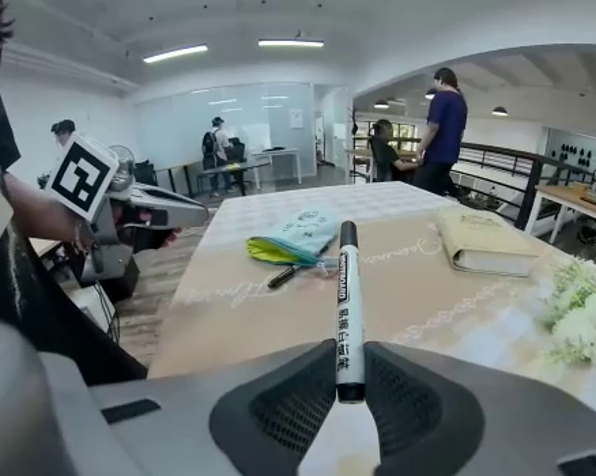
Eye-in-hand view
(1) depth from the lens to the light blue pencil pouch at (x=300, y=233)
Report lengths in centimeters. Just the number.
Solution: 38.1
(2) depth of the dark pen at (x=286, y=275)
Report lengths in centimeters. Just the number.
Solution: 32.7
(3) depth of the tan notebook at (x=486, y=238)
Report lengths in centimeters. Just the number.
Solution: 27.1
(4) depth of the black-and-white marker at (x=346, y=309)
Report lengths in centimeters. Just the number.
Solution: 12.0
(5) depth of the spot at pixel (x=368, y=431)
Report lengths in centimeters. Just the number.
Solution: 12.2
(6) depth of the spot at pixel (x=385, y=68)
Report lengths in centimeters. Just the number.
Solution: 317.7
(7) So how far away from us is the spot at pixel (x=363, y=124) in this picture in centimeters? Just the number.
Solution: 484.1
